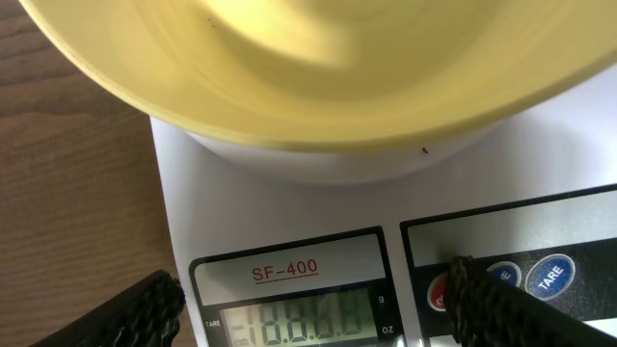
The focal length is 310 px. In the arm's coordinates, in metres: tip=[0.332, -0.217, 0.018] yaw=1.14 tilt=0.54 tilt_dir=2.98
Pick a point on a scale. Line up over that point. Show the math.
Scale: pixel (280, 217)
Spot straight below the gripper: (311, 279)
Gap right in the picture ≈ -0.011 m
Gap up in the picture ≈ 0.020 m
Picture right, in the arm's axes = (cos(yaw), sin(yaw)) = (cos(1.14), sin(1.14)) = (0.418, 0.909)
Picture up, in the arm's axes = (-sin(yaw), cos(yaw)) = (-0.909, 0.418)
Move = gap right · picture right + gap up · picture up = -0.011 · (0.418, 0.909) + 0.020 · (-0.909, 0.418) = (-0.023, -0.002) m
New position = tip + move = (0.332, -0.217) + (-0.023, -0.002) = (0.309, -0.219) m
Length of the move = √((-0.023)² + (-0.002)²) = 0.023 m
Lined up before moving (within 0.02 m)? 0.023 ≥ 0.02, so no
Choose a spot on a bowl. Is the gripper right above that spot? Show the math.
Bowl: pixel (288, 66)
Spot straight below the gripper: (311, 279)
Gap right in the picture ≈ -0.005 m
Gap up in the picture ≈ 0.063 m
Picture right, in the arm's axes = (cos(yaw), sin(yaw)) = (cos(1.14), sin(1.14)) = (0.418, 0.909)
Picture up, in the arm's axes = (-sin(yaw), cos(yaw)) = (-0.909, 0.418)
Move = gap right · picture right + gap up · picture up = -0.005 · (0.418, 0.909) + 0.063 · (-0.909, 0.418) = (-0.059, 0.022) m
New position = tip + move = (0.332, -0.217) + (-0.059, 0.022) = (0.273, -0.195) m
Length of the move = √((-0.059)² + 0.022²) = 0.063 m
Lined up (within 0.02 m)? 0.063 ≥ 0.02, so no
